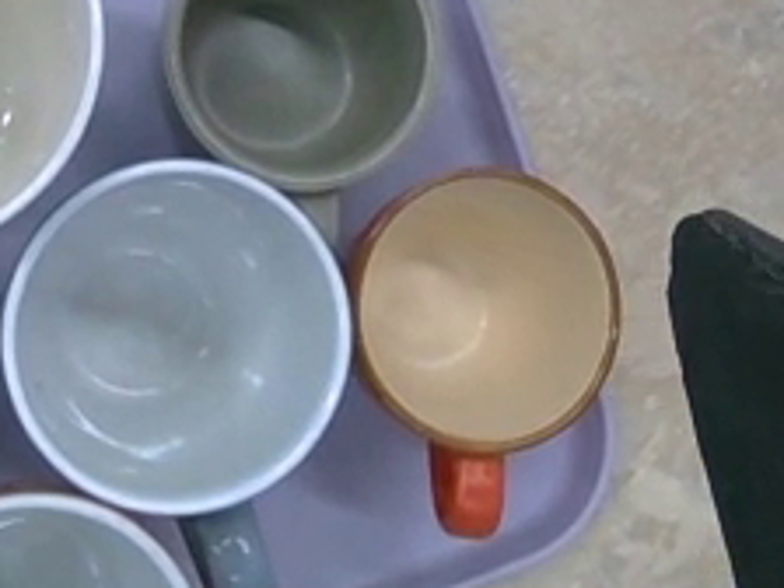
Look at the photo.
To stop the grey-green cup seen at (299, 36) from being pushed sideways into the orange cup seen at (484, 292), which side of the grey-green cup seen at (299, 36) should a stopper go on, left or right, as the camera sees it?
right
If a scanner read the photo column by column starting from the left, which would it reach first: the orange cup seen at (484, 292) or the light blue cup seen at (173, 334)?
the light blue cup
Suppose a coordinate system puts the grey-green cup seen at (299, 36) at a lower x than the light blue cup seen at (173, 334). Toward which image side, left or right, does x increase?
left
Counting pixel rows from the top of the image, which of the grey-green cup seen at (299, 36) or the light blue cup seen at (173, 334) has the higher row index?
the light blue cup
